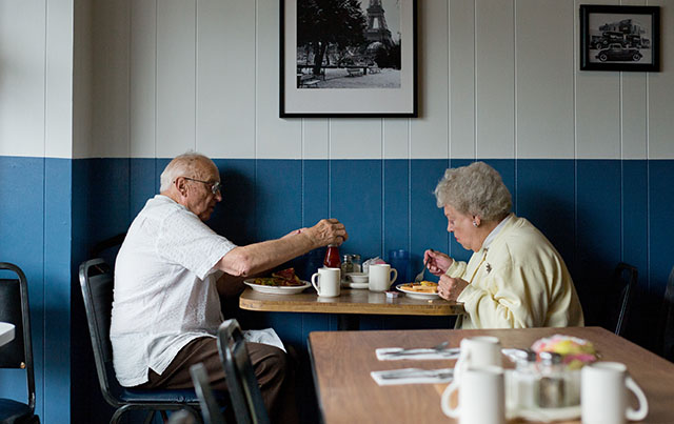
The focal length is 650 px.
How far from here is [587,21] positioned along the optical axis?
10.6ft

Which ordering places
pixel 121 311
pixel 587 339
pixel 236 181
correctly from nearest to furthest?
pixel 587 339, pixel 121 311, pixel 236 181

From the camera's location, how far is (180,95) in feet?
10.3

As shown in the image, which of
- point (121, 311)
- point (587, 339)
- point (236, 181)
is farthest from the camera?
point (236, 181)

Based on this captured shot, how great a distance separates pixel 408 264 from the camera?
10.3 feet

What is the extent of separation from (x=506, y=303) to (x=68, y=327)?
72.2 inches

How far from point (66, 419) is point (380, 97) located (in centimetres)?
205

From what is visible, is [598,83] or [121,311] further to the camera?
[598,83]

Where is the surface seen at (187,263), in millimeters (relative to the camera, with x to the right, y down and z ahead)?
(-573, 198, 2484)

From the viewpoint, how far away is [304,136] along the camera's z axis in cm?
316

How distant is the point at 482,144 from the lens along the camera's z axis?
126 inches

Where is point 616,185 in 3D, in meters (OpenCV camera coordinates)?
(1.41, -0.13, 3.26)

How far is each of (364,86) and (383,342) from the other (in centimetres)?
163

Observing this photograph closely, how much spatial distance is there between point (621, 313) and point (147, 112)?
7.69 feet

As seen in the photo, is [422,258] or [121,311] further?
[422,258]

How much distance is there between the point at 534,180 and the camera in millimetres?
3221

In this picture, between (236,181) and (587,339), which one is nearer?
(587,339)

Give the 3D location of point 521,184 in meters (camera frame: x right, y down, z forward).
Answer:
(0.92, -0.14, 3.22)

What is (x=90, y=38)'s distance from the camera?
3068 millimetres

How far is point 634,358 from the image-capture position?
5.57ft

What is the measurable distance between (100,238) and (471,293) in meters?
1.78

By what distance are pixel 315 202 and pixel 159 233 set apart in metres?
0.88

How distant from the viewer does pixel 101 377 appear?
240cm
